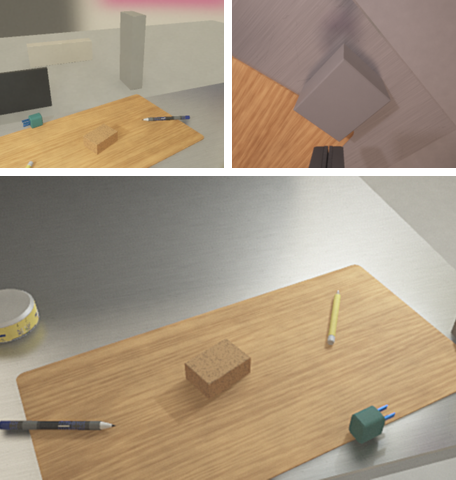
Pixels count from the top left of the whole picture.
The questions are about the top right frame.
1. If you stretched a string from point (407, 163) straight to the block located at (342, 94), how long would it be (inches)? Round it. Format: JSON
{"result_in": 54}
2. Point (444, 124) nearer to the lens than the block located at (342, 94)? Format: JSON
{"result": false}
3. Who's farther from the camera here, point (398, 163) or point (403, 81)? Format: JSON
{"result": "point (398, 163)"}
